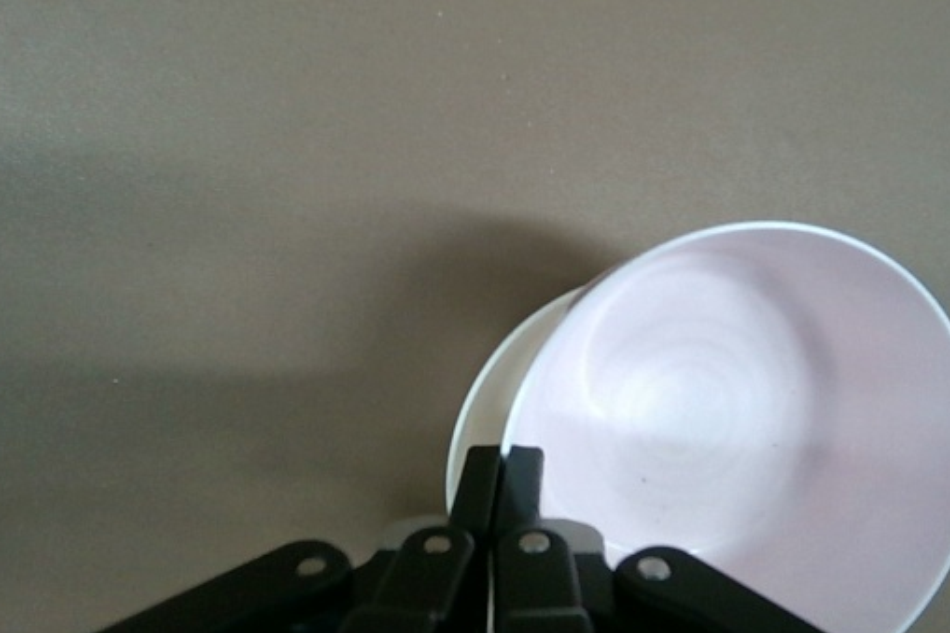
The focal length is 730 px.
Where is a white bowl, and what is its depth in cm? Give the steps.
Location: (491, 394)
Edge pixels: (445, 488), (547, 303)
Apparent size = sqrt((547 - 445)**2 + (488 - 303)**2) = 211 px
Actual size ~ 6.6 cm
Distance from the camera = focal length * actual size / apparent size = 730 * 6.6 / 211 = 22.8 cm
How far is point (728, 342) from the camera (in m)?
0.209
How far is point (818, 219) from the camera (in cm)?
26.7
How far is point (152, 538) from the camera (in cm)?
21.8
